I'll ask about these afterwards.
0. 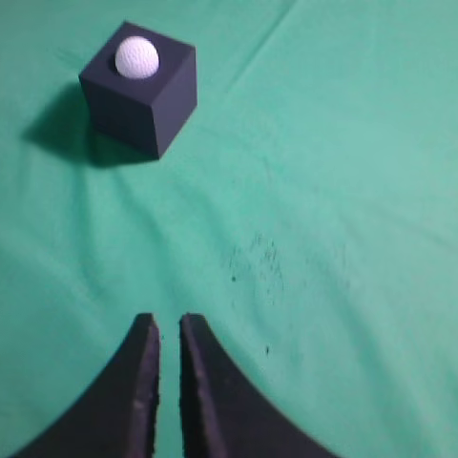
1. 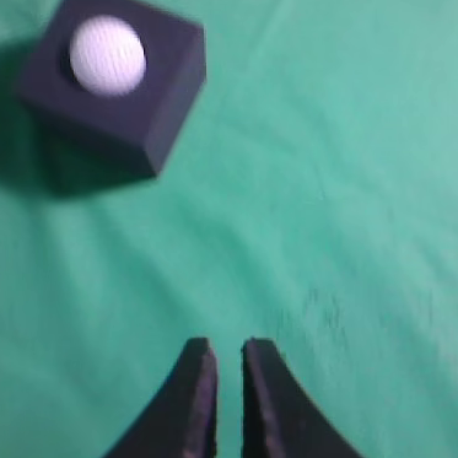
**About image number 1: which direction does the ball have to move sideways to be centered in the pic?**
right

